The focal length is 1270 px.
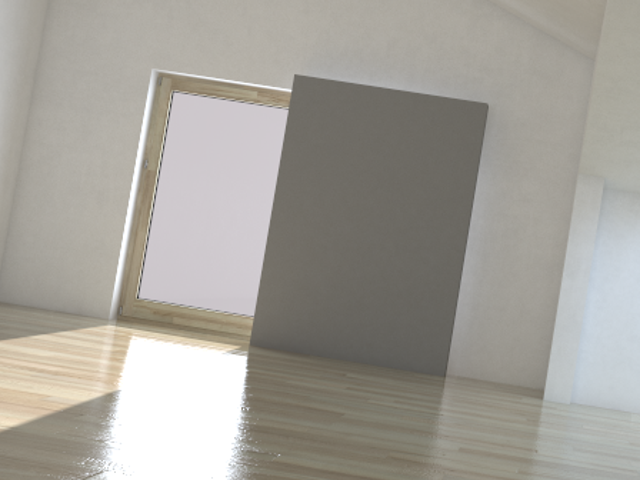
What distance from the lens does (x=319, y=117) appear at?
10.5 m

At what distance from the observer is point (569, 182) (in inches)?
409

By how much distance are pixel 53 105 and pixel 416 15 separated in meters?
3.18

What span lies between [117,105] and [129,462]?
6.99 meters

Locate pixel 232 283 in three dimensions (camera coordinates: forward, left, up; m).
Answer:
(11.06, 0.74, -0.37)

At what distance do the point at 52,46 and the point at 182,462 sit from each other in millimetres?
7287

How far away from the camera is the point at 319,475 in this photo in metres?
4.70

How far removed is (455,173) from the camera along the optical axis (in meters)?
10.2

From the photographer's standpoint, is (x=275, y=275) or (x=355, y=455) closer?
(x=355, y=455)

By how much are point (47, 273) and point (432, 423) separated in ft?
17.2

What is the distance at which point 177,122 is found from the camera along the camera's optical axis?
11.2 metres

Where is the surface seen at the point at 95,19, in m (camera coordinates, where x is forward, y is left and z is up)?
(11.16, 1.90, 1.89)

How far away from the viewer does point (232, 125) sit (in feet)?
36.5

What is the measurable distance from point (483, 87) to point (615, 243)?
1.90m

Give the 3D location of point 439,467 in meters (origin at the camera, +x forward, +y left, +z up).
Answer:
(5.28, -0.50, -0.95)

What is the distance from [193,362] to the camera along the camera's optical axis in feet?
27.3

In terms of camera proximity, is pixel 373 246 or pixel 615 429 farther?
pixel 373 246

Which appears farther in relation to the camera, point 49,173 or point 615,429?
point 49,173

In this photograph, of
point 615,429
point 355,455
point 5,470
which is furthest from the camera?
point 615,429

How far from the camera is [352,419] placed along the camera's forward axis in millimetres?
6516

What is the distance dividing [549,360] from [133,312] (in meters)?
3.73

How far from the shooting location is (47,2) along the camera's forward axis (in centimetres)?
1122

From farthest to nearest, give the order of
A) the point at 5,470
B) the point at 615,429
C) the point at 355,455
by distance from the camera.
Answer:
the point at 615,429, the point at 355,455, the point at 5,470
